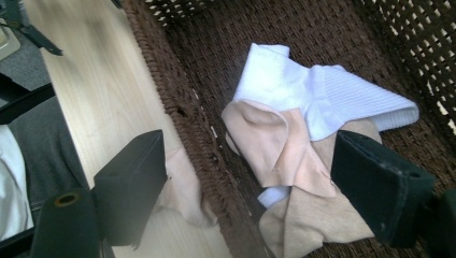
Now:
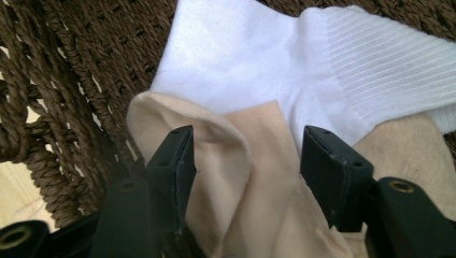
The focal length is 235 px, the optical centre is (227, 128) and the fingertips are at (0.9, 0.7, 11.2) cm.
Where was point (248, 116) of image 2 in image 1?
[286, 114]
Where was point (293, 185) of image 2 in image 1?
[305, 148]
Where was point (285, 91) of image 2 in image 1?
[302, 104]
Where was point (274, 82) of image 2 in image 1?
[297, 99]
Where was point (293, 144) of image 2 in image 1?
[306, 128]
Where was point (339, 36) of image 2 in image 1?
[330, 79]
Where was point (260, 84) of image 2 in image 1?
[290, 100]
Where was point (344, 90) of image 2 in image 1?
[331, 105]
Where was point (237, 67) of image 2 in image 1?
[278, 90]
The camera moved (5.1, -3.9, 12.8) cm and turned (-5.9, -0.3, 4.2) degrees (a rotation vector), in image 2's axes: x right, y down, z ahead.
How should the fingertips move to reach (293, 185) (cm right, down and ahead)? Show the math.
In image 1: (305, 148)
Lens distortion: small
With the camera's turn undone = (305, 148) rotated by (5.9, 0.3, -4.2) degrees = (307, 118)
Shift in y = 118 − 185 = -67 px
Pixels from centre = 118 − 128 = -10 px
Depth = (focal length × move down − pixels from centre × move ahead) / shift = (235 × (-3.9) − (-10) × 12.8) / (-67) = (-916.5 − (-128)) / (-67) = -788.5 / (-67) = 11.8 cm
Right of the camera = (x − centre x) × depth / focal length = (293 − 227) × 11.8 / 235 = 3.3 cm
Down from the camera = (y − centre y) × depth / focal length = (185 − 128) × 11.8 / 235 = 2.9 cm
From the fingertips = (right, down, depth) − fingertips = (3.3, 2.9, 11.8) − (0.9, 0.7, 11.2) = (2.4, 2.2, 0.6) cm
Would the fingertips close on that exact spot? no
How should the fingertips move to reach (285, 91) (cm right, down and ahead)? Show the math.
In image 1: (302, 104)
Lens distortion: small
With the camera's turn undone = (302, 104) rotated by (5.9, 0.3, -4.2) degrees = (302, 74)
Shift in x = 302 − 285 = 17 px
Pixels from centre = 302 − 227 = 75 px
Depth = (focal length × move right − pixels from centre × move ahead) / shift = (235 × 5.1 − 75 × 12.8) / 17 = (1198.5 − 960) / 17 = 238.5 / 17 = 14.0 cm
Right of the camera = (x − centre x) × depth / focal length = (285 − 227) × 14.0 / 235 = 3.5 cm
Down from the camera = (y − centre y) × depth / focal length = (91 − 128) × 14.0 / 235 = -2.2 cm
From the fingertips = (right, down, depth) − fingertips = (3.5, -2.2, 14.0) − (0.9, 0.7, 11.2) = (2.6, -2.9, 2.8) cm
Would the fingertips close on that exact spot? no
